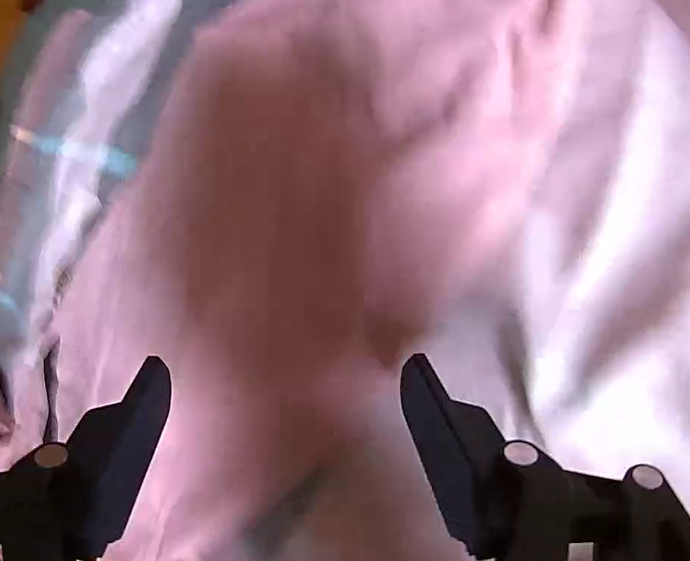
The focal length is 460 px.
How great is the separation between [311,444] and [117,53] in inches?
13.00

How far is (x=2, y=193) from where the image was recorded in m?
0.512

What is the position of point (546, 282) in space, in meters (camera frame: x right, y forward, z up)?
(0.051, 0.108, -0.001)

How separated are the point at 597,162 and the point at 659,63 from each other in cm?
3.5

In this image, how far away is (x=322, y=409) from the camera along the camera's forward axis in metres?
0.139

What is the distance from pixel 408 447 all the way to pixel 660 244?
0.288 ft

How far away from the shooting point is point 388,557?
12.5cm

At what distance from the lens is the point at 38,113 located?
443 millimetres

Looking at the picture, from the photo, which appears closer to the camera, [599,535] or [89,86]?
[599,535]

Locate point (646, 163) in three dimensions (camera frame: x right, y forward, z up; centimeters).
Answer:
(7.7, 9.6, 2.7)

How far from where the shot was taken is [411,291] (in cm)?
12.3

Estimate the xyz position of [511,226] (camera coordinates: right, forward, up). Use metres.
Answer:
(0.043, 0.113, 0.013)

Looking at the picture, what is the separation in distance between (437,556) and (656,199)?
0.366 ft

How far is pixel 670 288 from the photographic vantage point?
0.299 ft

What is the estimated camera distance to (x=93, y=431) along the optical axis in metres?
0.079

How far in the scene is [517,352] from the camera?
0.110 m

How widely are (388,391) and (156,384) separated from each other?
0.065 meters

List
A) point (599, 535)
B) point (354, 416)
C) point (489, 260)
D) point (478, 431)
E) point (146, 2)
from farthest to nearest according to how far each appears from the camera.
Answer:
point (146, 2)
point (354, 416)
point (489, 260)
point (478, 431)
point (599, 535)

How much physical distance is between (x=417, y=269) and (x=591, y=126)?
61mm

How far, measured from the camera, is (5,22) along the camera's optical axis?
78.3 centimetres

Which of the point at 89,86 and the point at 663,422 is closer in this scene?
the point at 663,422

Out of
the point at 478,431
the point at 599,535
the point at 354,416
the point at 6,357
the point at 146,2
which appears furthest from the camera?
the point at 6,357
